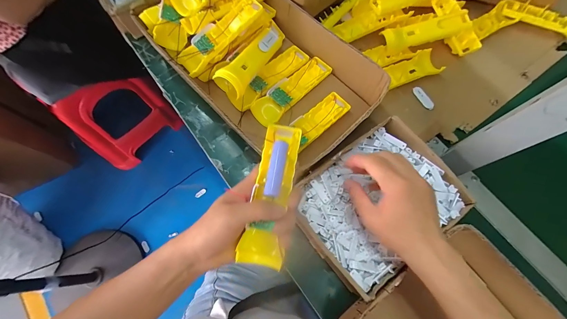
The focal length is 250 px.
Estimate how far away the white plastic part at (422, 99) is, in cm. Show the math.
Opposite edges: (414, 87), (432, 109)
Physical size: about 5.4 cm
Size in pixels = sqrt((432 - 414)^2 + (109 - 87)^2) = 28 px
Distance from the camera = focal length * physical size / size in pixels = 250 * 5.4 / 28 = 48.2 cm
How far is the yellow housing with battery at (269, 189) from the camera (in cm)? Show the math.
Opposite edges: (286, 126), (257, 264)
Physical size: about 16.3 cm
Size in pixels = sqrt((286 - 257)^2 + (264 - 126)^2) = 141 px
Distance from the camera = focal length * physical size / size in pixels = 250 * 16.3 / 141 = 28.9 cm
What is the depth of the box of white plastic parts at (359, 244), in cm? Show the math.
Opposite edges: (318, 254), (433, 151)
Physical size: about 22.4 cm
Size in pixels = sqrt((433 - 318)^2 + (254 - 151)^2) = 154 px
Distance from the camera = focal length * physical size / size in pixels = 250 * 22.4 / 154 = 36.4 cm
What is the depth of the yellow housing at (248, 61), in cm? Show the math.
Opposite edges: (222, 90), (284, 35)
Physical size: about 14.6 cm
Size in pixels = sqrt((284 - 222)^2 + (90 - 35)^2) = 83 px
Distance from the camera = focal length * physical size / size in pixels = 250 * 14.6 / 83 = 44.0 cm
